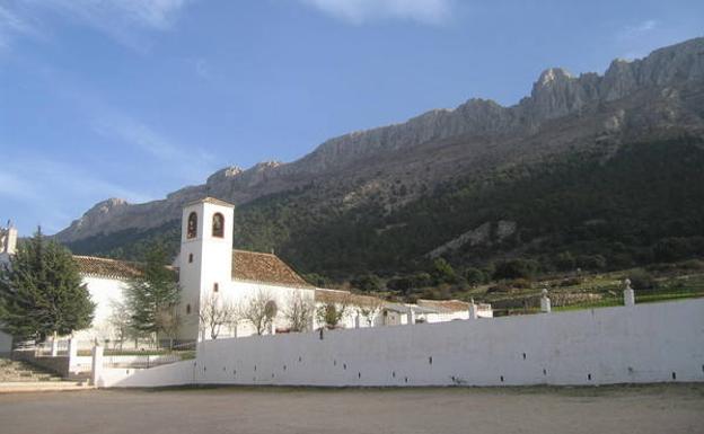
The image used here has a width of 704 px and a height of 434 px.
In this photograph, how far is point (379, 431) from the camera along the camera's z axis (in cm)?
1027

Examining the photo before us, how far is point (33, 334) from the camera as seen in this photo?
102ft

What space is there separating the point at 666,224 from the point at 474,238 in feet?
61.9

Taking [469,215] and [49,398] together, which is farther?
[469,215]

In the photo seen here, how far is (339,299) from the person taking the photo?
136ft

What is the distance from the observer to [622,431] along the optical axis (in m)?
8.85

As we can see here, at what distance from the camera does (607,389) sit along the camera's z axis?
1429cm

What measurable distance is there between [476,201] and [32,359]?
5623 centimetres

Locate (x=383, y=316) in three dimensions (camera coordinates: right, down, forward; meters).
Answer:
(1.86, 5.95, 39.00)

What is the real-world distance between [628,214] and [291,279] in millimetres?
33854

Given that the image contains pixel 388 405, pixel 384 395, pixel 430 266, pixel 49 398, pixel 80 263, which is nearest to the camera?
pixel 388 405

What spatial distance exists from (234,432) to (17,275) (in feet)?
82.3

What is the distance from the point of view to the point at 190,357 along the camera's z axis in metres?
31.1

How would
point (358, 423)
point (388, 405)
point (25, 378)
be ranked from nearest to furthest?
point (358, 423) < point (388, 405) < point (25, 378)

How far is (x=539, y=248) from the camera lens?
199 feet

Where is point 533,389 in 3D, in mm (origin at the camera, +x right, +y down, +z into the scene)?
(4392, 4186, 15773)

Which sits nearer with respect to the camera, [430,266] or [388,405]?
[388,405]

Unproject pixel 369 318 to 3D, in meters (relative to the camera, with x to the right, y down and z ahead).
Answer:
(1.00, 5.83, 37.34)

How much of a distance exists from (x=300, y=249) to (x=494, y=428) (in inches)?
2653

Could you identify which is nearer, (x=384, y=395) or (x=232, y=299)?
(x=384, y=395)

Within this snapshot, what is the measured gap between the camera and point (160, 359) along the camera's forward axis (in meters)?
30.1

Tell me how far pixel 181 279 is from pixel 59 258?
8235 mm

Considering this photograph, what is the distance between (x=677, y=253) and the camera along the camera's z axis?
46000 mm
